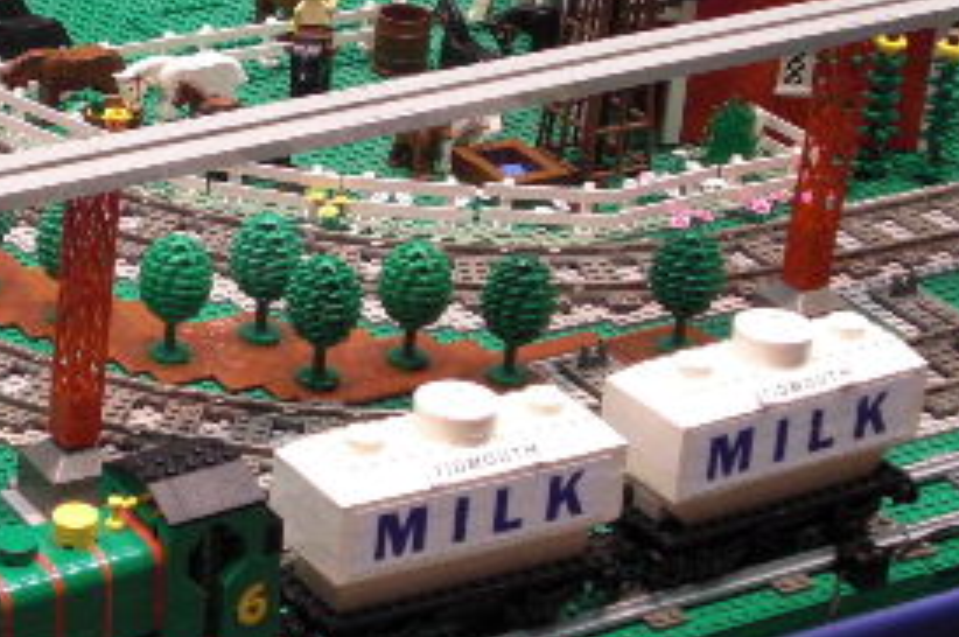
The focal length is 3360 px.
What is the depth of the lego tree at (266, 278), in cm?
151.4
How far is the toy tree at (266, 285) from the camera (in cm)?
151.4
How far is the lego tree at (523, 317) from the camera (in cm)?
148.6
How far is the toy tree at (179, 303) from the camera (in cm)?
151.1
